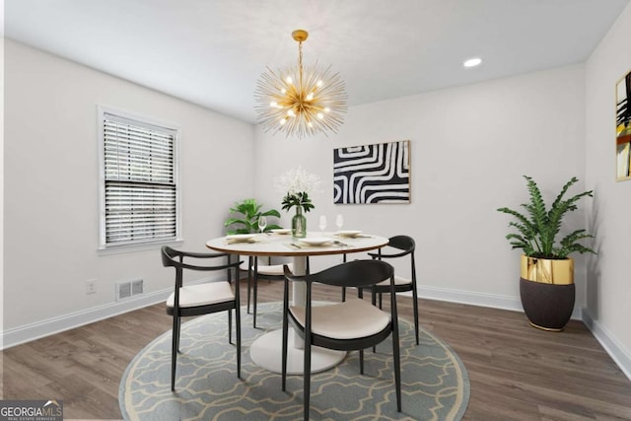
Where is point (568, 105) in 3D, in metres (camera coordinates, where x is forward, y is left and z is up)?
(3.24, -2.64, 1.10)

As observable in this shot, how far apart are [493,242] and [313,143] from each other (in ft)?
9.20

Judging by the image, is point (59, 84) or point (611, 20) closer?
point (611, 20)

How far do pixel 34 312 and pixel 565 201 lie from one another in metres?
5.03

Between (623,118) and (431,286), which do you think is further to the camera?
(431,286)

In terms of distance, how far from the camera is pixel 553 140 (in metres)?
3.31

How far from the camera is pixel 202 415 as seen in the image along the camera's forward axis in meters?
1.73

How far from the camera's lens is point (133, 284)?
141 inches

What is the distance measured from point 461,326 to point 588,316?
1199 millimetres

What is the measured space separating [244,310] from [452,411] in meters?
2.37

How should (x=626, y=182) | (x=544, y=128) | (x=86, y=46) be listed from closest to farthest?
(x=626, y=182) < (x=86, y=46) < (x=544, y=128)

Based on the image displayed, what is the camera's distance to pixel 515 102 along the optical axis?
11.4 feet

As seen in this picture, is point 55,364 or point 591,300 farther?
point 591,300

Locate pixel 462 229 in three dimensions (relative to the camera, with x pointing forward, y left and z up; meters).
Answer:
(3.79, -1.80, -0.23)

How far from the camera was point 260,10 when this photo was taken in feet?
7.48

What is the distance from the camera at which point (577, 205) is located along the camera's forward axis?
10.5 ft

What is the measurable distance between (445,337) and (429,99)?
283cm

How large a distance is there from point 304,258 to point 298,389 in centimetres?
96

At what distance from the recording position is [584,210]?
10.4ft

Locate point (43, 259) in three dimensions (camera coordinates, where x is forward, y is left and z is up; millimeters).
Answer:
(2865, 2511, -456)

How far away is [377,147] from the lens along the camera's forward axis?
429 cm

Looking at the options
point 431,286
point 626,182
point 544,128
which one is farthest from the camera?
point 431,286

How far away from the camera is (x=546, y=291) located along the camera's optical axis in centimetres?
282
